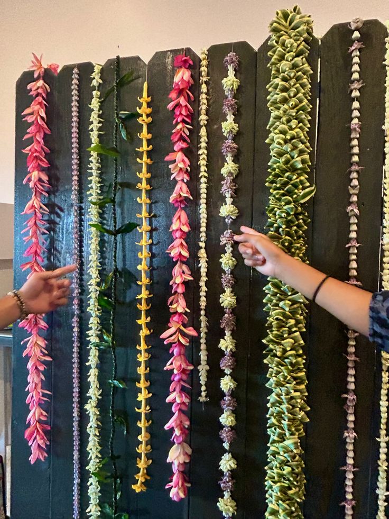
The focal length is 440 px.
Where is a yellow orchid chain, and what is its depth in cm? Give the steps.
Pixel: (145, 294)
Edges: (138, 491), (145, 81)
Apparent size = sqrt((145 - 138)^2 + (491 - 81)^2) = 410 px
True size ≈ 97.0 cm
Depth = focal length * true size / apparent size = 440 * 97.0 / 410 = 104.1 cm
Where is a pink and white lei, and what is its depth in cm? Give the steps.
Pixel: (179, 280)
Edges: (176, 499), (183, 54)
Apparent size = sqrt((183 - 176)^2 + (499 - 54)^2) = 445 px
True size ≈ 102.4 cm
Depth = focal length * true size / apparent size = 440 * 102.4 / 445 = 101.2 cm
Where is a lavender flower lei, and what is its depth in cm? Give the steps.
Pixel: (352, 270)
Edges: (348, 518), (359, 18)
Apparent size = sqrt((359 - 348)^2 + (518 - 18)^2) = 500 px
True size ≈ 106.2 cm
Depth = focal length * true size / apparent size = 440 * 106.2 / 500 = 93.5 cm
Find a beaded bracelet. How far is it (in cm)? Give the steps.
Pixel: (19, 303)
Edges: (13, 290), (25, 317)
Apparent size = sqrt((25 - 13)^2 + (317 - 290)^2) = 30 px
True size ≈ 6.9 cm
Depth = focal length * true size / apparent size = 440 * 6.9 / 30 = 101.2 cm
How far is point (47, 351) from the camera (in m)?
1.140
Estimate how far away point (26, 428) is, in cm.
115.9
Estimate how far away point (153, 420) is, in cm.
106.3
